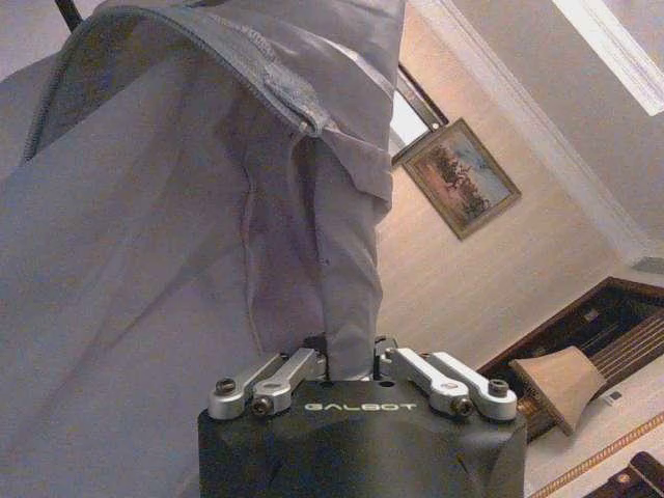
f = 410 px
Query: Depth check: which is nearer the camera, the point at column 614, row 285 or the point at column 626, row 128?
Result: the point at column 626, row 128
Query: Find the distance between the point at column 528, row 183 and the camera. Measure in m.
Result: 3.36 m
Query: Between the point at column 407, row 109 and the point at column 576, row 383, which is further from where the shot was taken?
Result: the point at column 407, row 109
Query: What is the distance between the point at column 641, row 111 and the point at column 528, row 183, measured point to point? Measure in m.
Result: 1.03 m
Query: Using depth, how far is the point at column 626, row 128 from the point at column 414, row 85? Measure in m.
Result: 1.54 m
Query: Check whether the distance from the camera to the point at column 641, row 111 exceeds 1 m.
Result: yes
